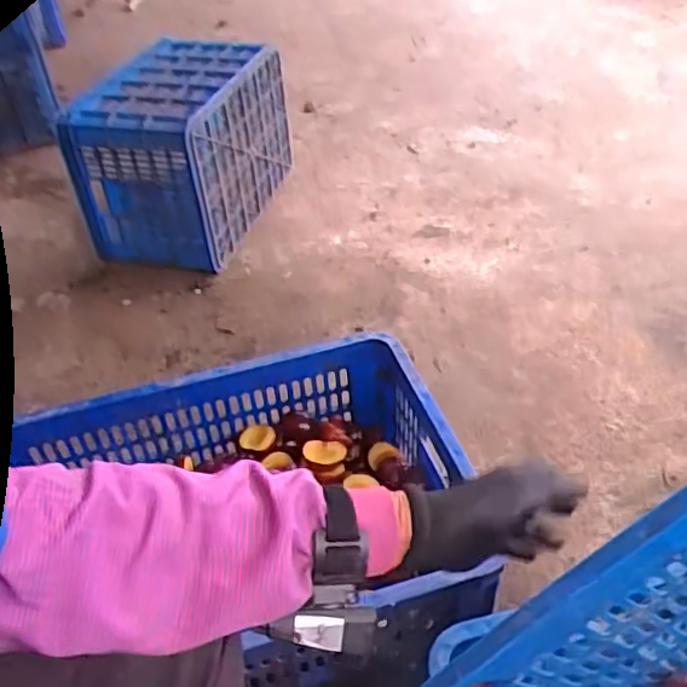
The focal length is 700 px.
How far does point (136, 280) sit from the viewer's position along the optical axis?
1.58 metres

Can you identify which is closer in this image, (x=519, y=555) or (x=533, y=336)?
(x=519, y=555)

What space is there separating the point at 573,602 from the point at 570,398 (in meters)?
0.85

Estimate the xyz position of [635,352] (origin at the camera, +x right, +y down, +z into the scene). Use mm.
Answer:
(553, 17, 1325)

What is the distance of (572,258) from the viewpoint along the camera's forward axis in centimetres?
153.9

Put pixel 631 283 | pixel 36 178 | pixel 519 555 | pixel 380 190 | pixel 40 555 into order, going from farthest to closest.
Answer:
pixel 36 178 → pixel 380 190 → pixel 631 283 → pixel 519 555 → pixel 40 555

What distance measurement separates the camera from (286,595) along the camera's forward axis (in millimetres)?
411

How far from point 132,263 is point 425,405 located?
1.03 m

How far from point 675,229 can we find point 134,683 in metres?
1.61

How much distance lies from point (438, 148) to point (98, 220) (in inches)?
40.65

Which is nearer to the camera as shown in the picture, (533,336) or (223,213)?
(533,336)

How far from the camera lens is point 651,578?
45.7 cm

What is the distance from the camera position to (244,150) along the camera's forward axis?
1.64 m

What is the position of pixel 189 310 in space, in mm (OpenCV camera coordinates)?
(-333, -72, 1512)

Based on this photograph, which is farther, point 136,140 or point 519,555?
point 136,140

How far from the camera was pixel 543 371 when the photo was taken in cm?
132.1

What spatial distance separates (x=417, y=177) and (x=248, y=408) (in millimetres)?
1159

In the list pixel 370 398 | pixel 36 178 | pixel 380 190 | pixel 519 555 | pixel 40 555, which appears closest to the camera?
pixel 40 555

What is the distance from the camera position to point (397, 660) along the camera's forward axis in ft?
2.33

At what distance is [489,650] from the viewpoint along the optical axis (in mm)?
465

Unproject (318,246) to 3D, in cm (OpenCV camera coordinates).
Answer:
(-5.8, -22.8, 163.7)

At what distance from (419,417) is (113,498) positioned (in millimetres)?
523

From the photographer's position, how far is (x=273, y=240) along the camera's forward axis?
1.76m
